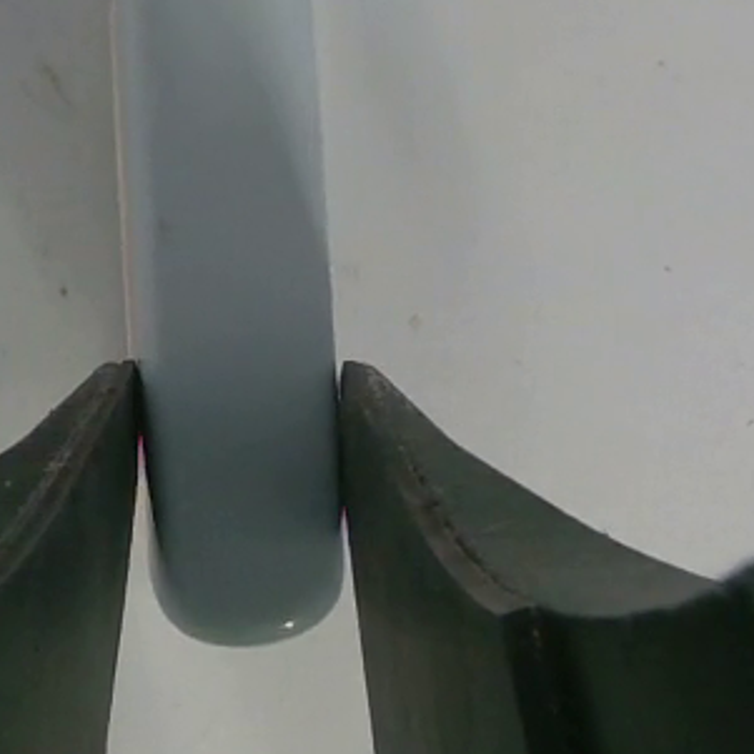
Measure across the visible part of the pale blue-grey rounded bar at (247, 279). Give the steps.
Actual size ≈ 2.9 cm
Edge pixels: (128, 287), (328, 275)
Size in pixels = √((328 − 128)² + (287 − 275)²) = 200 px
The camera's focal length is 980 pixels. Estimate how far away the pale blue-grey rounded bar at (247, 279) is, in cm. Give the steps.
Distance from the camera = focal length × actual size / size in pixels = 980 × 2.9 / 200 = 14.2 cm
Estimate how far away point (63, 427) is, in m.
0.112
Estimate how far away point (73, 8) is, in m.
0.173
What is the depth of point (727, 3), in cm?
18.2
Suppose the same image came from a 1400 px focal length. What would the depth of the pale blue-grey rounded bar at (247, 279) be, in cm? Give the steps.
Distance from the camera = focal length × actual size / size in pixels = 1400 × 2.9 / 200 = 20.3 cm
